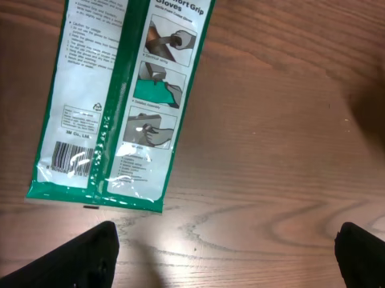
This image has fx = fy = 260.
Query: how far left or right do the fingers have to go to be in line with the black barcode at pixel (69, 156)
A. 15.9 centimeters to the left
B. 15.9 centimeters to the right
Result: A.
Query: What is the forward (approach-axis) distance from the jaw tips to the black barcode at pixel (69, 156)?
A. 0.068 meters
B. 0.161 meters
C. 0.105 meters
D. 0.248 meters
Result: B.
